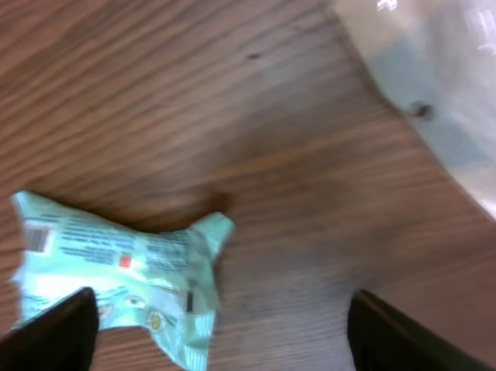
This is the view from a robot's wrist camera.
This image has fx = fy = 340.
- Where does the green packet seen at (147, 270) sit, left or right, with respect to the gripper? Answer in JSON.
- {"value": "left"}
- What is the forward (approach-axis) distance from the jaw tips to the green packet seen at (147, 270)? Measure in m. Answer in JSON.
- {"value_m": 0.061}
